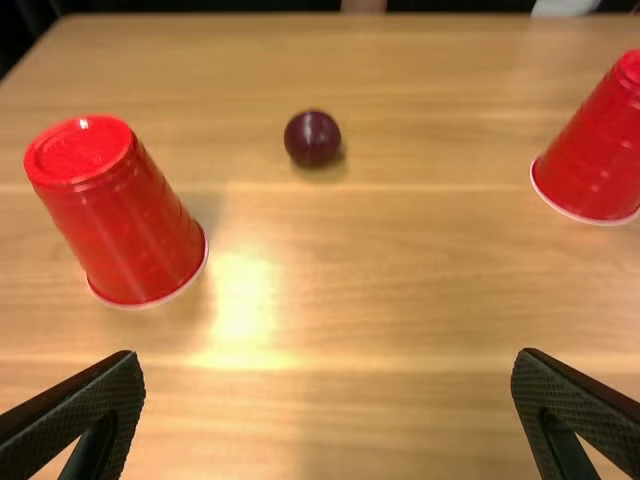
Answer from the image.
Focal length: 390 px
Prompt: Roughly how far is the point at [508, 146] from the point at [181, 369] in the actual scene? Measure in inches.
Response: 14.2 in

Prompt: What's the depth to the point at [399, 15]? Measure in inches.
Response: 22.4 in

Prompt: Estimate the distance that separates the point at [618, 51] and the point at [334, 374]. Measure in inches.
Response: 22.0 in

Prompt: dist the point at [264, 411] to the point at [399, 15]? Measure in inches.
Response: 22.1 in

Prompt: Please tell me the depth of the point at [334, 374] as seen from the camera. Measure in inches.
Response: 10.1 in

Prompt: Along the viewing direction, how far away is the point at [235, 319]? Measure in inches.
Response: 11.1 in

Prompt: The point at [181, 369] is less than 20 in from camera, true?
Response: yes

